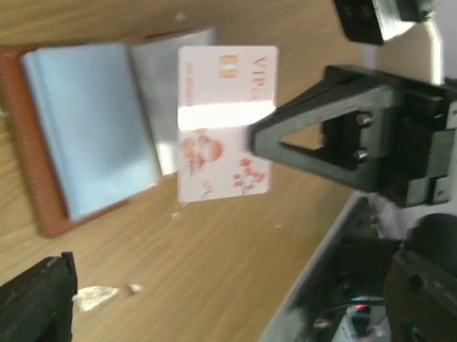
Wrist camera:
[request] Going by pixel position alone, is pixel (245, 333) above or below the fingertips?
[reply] Below
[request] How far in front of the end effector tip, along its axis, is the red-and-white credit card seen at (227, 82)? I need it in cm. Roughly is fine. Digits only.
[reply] 13
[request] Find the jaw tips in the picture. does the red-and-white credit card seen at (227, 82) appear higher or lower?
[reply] Higher
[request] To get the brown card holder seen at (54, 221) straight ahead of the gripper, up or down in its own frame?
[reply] down
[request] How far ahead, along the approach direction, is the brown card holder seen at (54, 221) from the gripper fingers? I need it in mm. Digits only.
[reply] 114
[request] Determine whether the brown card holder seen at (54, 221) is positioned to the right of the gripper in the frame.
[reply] No
